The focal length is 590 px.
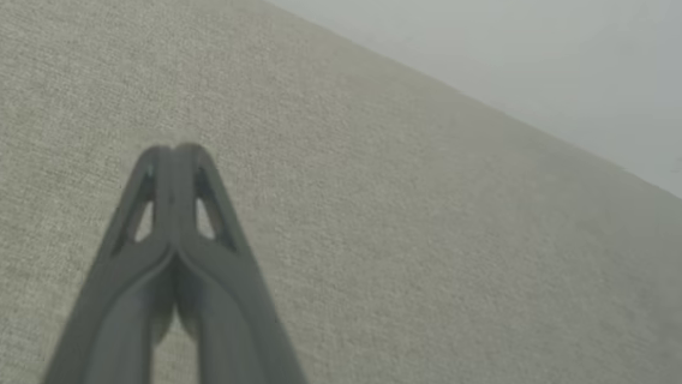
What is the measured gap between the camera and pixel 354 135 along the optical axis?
0.375m

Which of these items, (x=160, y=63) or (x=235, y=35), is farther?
(x=235, y=35)

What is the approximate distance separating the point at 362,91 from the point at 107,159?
22.3 centimetres

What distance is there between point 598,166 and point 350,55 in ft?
0.848

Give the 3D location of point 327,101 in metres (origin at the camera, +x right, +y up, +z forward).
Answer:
(-0.009, 0.059, 0.386)

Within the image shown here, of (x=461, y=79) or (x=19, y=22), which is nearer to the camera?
(x=19, y=22)

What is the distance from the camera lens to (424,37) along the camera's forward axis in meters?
0.713

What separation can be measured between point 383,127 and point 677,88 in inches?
22.51

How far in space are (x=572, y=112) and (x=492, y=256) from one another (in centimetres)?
51.9

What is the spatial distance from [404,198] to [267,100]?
95 mm

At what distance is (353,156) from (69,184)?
0.175 meters

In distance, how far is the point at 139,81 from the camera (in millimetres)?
289

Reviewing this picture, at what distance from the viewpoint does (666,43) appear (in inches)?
30.34

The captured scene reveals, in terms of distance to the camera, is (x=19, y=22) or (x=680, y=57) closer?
(x=19, y=22)

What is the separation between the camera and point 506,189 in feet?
1.446

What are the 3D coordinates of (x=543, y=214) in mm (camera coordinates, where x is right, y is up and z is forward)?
(132, -13, 445)

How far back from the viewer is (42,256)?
0.653 ft

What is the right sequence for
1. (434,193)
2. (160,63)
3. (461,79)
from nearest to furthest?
1. (160,63)
2. (434,193)
3. (461,79)

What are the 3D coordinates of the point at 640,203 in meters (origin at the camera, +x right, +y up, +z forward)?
(0.248, -0.006, 0.574)

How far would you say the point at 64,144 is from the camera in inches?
9.22

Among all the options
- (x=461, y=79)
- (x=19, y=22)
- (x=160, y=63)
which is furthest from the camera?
(x=461, y=79)

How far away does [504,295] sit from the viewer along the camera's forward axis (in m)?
0.348

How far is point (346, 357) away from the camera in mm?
258
